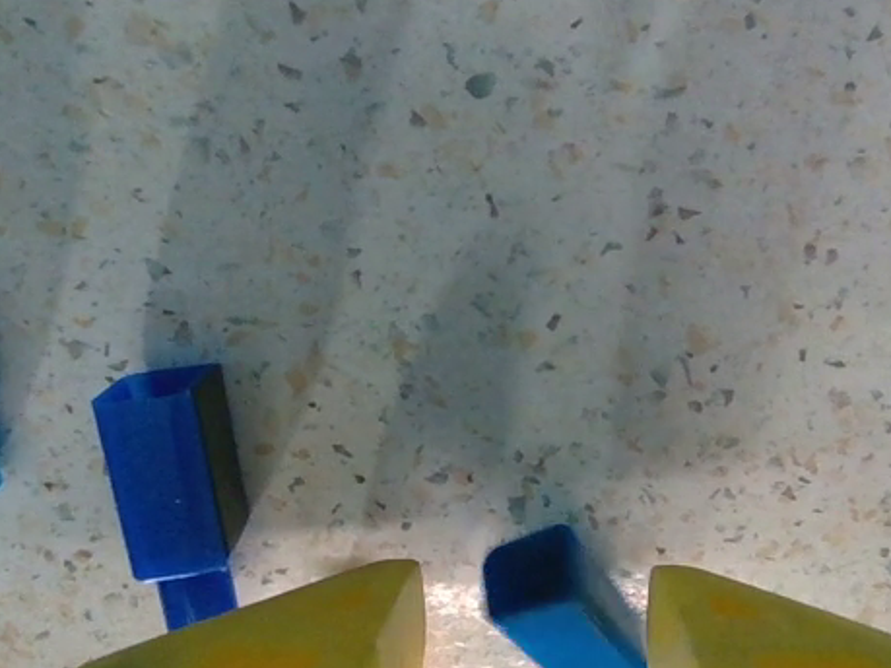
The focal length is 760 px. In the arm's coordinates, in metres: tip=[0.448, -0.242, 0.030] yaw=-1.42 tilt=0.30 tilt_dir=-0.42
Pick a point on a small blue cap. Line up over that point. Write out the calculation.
Small blue cap: at (560, 610)
Spot straight below the gripper: (528, 583)
Gap right in the image ≈ 0.004 m
Gap up in the image ≈ -0.002 m
Image right, in the arm's axes = (cos(yaw), sin(yaw)) = (cos(-1.42), sin(-1.42)) = (0.150, -0.989)
Image up, in the arm's axes = (-sin(yaw), cos(yaw)) = (0.989, 0.150)
Move = gap right × image right + gap up × image up = 0.004 × (0.150, -0.989) + (-0.002) × (0.989, 0.150) = (-0.001, -0.004) m
New position = tip + move = (0.448, -0.242) + (-0.001, -0.004) = (0.447, -0.246) m
Distance to move = √((-0.001)² + (-0.004)²) = 0.004 m
Already lined up (within 0.02 m)? 0.004 < 0.02, so yes
